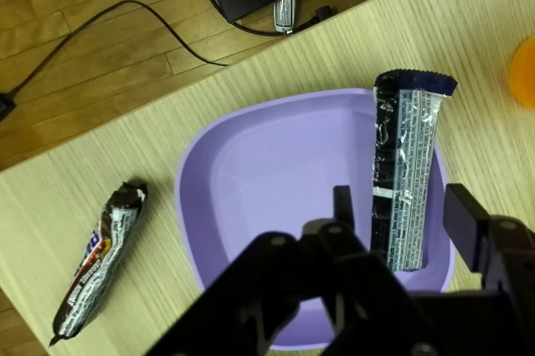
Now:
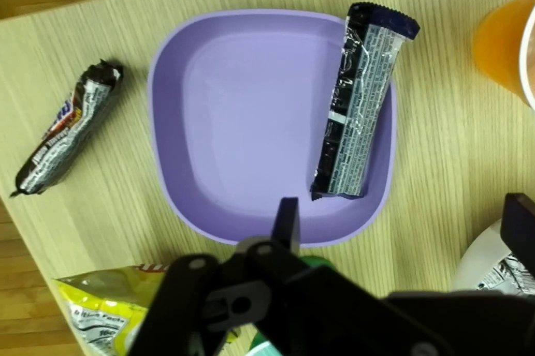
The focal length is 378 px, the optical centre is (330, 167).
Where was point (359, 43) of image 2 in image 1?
[392, 112]
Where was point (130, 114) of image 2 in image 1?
[160, 229]
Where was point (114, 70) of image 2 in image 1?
[138, 190]
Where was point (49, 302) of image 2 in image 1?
out of view
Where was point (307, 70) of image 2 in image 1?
[337, 145]
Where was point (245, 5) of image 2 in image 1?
[262, 98]
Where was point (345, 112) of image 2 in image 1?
[391, 185]
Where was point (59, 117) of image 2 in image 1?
[89, 249]
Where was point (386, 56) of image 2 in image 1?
[426, 119]
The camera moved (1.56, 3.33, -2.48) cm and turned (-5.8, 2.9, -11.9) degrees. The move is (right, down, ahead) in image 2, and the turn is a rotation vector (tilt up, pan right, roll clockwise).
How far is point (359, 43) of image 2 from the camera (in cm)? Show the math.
Same point in image 1: (392, 112)
Lens distortion: small
Without the rotation = (392, 112) rotated by (5.8, -2.9, 11.9) degrees = (388, 85)
Parallax in y = 85 − 43 = 42 px
Pixels from centre = 85 − 167 = -82 px
Depth = (focal length × move down − pixels from centre × move ahead) / parallax = (378 × 3.33 − (-82) × (-2.48)) / 42 = (1258.74 − 203.36) / 42 = 1055.38 / 42 = 25.1 cm
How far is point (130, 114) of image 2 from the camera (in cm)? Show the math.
Same point in image 1: (160, 229)
Lens distortion: small
Without the rotation = (160, 229) rotated by (5.8, -2.9, 11.9) degrees = (132, 153)
Parallax in y = 153 − 114 = 39 px
Pixels from centre = 153 − 167 = -14 px
Depth = (focal length × move down − pixels from centre × move ahead) / parallax = (378 × 3.33 − (-14) × (-2.48)) / 39 = (1258.74 − 34.72) / 39 = 1224.02 / 39 = 31.4 cm
